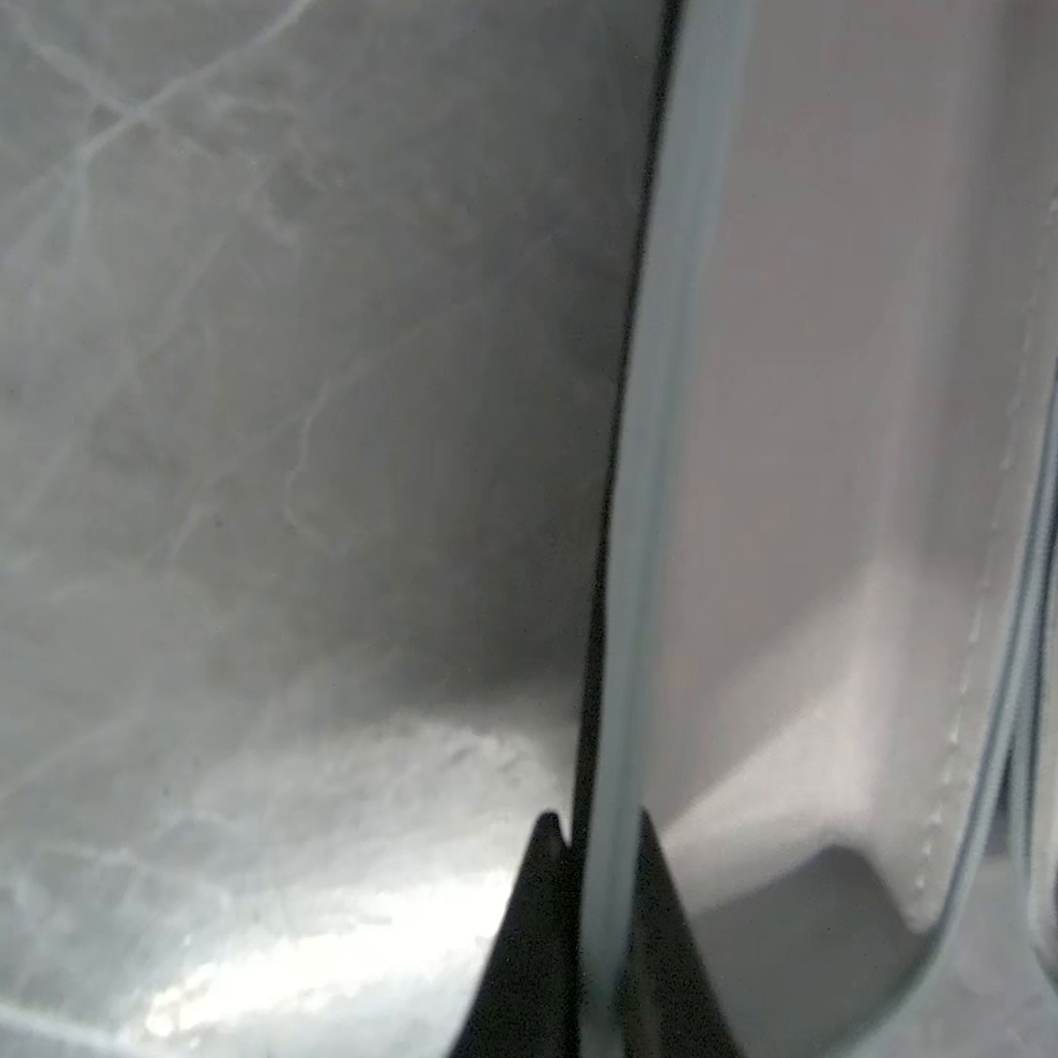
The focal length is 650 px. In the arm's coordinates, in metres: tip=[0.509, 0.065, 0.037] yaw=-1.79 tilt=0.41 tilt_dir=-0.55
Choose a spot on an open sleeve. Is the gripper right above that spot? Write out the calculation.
Open sleeve: pixel (871, 416)
Going straight down, the gripper lands at: (560, 774)
Error right in the picture ≈ 0.053 m
Error up in the picture ≈ 0.059 m
Picture right, in the arm's axes = (cos(yaw), sin(yaw)) = (cos(-1.79), sin(-1.79)) = (-0.217, -0.976)
Picture up, in the arm's axes = (-sin(yaw), cos(yaw)) = (0.976, -0.217)
Move = error right × picture right + error up × picture up = 0.053 × (-0.217, -0.976) + 0.059 × (0.976, -0.217) = (0.046, -0.065) m
Target = tip + move = (0.509, 0.065) + (0.046, -0.065) = (0.555, 0.000) m
Distance to move = √(0.046² + (-0.065)²) = 0.080 m
Lined up (within 0.02 m)? 0.080 ≥ 0.02, so no
